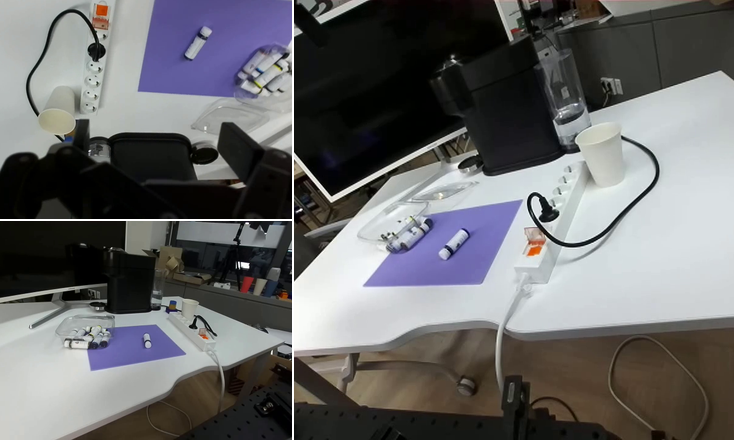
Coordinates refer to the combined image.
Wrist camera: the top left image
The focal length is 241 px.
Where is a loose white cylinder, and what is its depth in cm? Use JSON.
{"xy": [197, 43], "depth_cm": 53.2}
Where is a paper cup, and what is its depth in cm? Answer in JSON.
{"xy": [58, 110], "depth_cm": 56.3}
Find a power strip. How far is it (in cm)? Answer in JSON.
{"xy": [99, 64], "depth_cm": 56.9}
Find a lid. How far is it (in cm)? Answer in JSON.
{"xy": [234, 117], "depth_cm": 70.6}
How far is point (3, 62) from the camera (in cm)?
59.3
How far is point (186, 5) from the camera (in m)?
0.50
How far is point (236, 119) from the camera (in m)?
0.71
